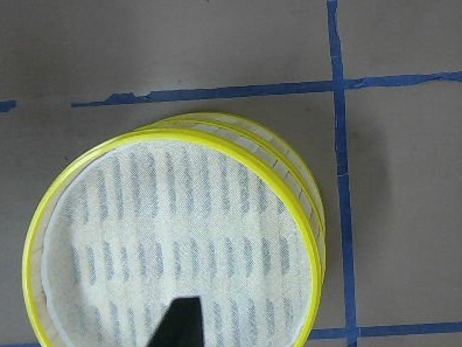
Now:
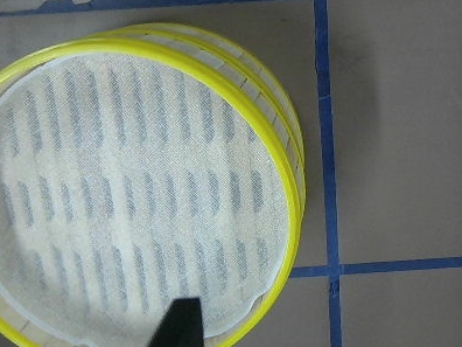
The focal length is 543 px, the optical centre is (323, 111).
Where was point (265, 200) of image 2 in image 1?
[291, 263]
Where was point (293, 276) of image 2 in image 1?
[315, 337]
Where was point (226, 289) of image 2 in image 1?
[256, 343]
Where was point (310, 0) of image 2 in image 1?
[331, 93]
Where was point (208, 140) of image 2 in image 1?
[244, 211]
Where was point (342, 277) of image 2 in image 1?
[359, 339]
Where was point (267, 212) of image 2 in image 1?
[293, 274]
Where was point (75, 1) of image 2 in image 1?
[136, 94]
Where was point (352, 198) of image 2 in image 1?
[368, 265]
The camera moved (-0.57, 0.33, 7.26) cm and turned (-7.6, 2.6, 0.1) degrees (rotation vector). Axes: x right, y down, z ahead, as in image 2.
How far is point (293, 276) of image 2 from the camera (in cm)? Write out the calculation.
In image 1: (315, 337)
Lens distortion: small
With the camera's turn undone = (315, 337) rotated by (7.6, -2.6, -0.1) degrees = (292, 257)
Shift in y = 257 - 276 = -19 px
Pixels from centre = 257 - 111 = 146 px
Depth = (focal length * move down - pixels from centre * move ahead) / shift = (543 * 0.33 - 146 * 7.26) / (-19) = (179.19 - 1059.96) / (-19) = -880.77 / (-19) = 46.4 cm
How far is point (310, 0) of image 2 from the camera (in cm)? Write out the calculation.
In image 1: (331, 93)
Lens distortion: small
With the camera's turn undone = (331, 93) rotated by (7.6, -2.6, -0.1) degrees = (306, 20)
Shift in y = 20 - 0 = 20 px
Pixels from centre = 20 - 111 = -91 px
Depth = (focal length * move down - pixels from centre * move ahead) / shift = (543 * 0.33 - (-91) * 7.26) / 20 = (179.19 - (-660.66)) / 20 = 839.85 / 20 = 42.0 cm
